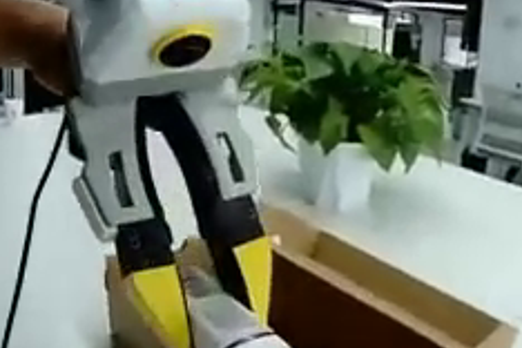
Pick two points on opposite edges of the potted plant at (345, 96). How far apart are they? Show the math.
Physical size ~ 24.8 cm
Opposite edges: (312, 43), (390, 168)
Size in pixels = sqrt((390 - 312)**2 + (168 - 43)**2) = 147 px
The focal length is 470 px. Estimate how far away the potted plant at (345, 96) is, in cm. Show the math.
Distance = focal length * physical size / size in pixels = 470 * 24.8 / 147 = 79.3 cm
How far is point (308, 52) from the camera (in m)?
0.764
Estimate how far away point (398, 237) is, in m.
0.738
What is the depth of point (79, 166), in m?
1.004
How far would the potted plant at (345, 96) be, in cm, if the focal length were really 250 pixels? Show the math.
Distance = focal length * physical size / size in pixels = 250 * 24.8 / 147 = 42.2 cm
